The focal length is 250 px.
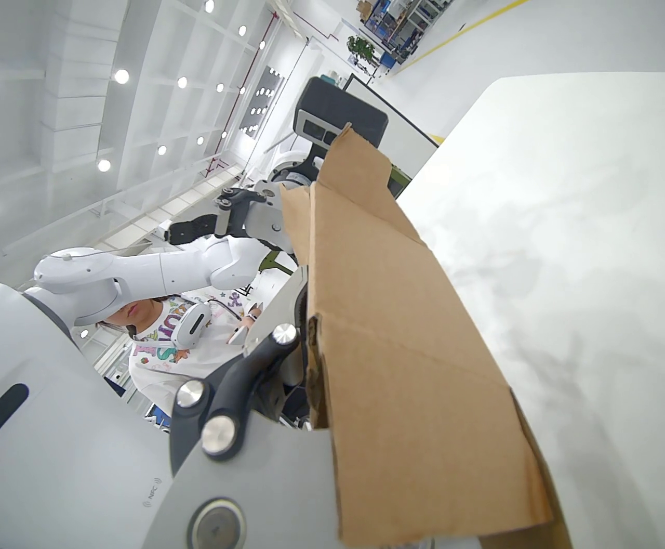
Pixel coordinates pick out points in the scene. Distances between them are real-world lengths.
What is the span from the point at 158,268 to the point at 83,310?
0.472 ft

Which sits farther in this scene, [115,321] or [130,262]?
[115,321]

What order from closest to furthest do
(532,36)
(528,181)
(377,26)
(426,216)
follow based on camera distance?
(528,181) < (426,216) < (532,36) < (377,26)

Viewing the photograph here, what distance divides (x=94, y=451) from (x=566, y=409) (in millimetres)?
530

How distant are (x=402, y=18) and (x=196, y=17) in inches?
120.67

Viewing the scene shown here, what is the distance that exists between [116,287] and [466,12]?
314.1 centimetres

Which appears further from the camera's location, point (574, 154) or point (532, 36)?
point (532, 36)

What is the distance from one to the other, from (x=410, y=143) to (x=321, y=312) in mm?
1323

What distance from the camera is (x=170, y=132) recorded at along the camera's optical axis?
4436mm

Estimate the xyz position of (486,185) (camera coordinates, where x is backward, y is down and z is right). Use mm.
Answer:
(-332, -96, 215)

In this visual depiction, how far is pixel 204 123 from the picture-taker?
5.00 meters

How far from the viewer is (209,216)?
0.622 feet

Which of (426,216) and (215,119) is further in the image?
(215,119)

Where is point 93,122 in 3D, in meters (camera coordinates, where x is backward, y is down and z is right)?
(-3.333, -1.917, -3.424)

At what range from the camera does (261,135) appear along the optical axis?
5022mm

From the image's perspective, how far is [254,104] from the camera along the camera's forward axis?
5.03m

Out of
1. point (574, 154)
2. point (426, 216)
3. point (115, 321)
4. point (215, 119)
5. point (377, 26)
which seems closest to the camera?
point (574, 154)

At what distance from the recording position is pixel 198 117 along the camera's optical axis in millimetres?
4857

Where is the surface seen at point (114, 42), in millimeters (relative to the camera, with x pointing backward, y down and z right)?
(-2959, -2820, -2863)

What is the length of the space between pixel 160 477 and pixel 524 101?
775 millimetres

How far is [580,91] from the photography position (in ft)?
0.84

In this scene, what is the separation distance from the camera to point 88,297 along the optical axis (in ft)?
1.37

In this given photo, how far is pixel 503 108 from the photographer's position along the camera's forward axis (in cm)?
37.0
